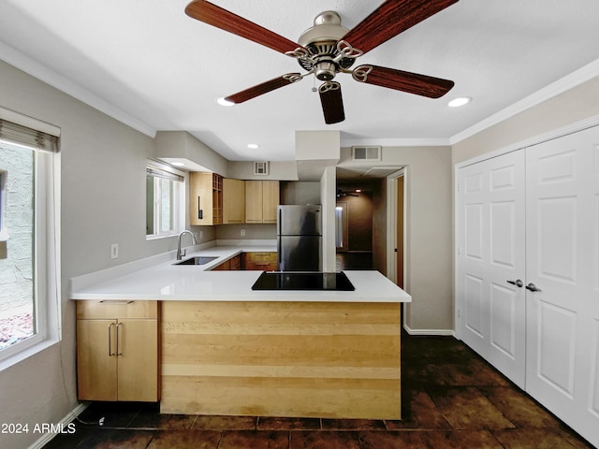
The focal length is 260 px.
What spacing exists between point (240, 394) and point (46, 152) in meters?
2.08

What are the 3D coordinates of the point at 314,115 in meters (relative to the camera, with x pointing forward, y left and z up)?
(2.33, -0.14, 0.99)

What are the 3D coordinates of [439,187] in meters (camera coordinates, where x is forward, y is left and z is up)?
(3.06, -1.67, 0.44)

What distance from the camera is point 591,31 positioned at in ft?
4.20

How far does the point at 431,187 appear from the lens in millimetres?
3068

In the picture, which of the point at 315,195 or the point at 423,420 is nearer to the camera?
the point at 423,420

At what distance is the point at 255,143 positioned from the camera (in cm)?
328

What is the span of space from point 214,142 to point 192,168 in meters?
0.50

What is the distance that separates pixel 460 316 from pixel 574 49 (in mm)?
2537

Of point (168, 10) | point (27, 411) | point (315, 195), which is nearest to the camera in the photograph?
point (168, 10)

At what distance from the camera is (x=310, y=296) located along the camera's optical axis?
1733 millimetres

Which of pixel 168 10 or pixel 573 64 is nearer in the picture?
pixel 168 10

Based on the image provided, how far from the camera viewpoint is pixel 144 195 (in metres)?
2.62

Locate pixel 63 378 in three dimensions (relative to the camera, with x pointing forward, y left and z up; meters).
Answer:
(1.73, 1.59, -1.04)

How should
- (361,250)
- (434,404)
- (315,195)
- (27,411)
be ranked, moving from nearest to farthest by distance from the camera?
(27,411), (434,404), (315,195), (361,250)

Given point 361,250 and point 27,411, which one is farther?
point 361,250

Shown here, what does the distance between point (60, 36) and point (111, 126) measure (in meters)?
0.94

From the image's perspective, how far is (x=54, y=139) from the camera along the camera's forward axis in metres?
1.68

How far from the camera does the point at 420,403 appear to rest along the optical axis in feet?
6.41

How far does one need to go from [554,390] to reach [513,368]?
36 cm

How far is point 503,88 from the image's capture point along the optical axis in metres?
1.86

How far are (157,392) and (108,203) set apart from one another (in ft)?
4.97

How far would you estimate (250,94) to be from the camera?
4.55 ft
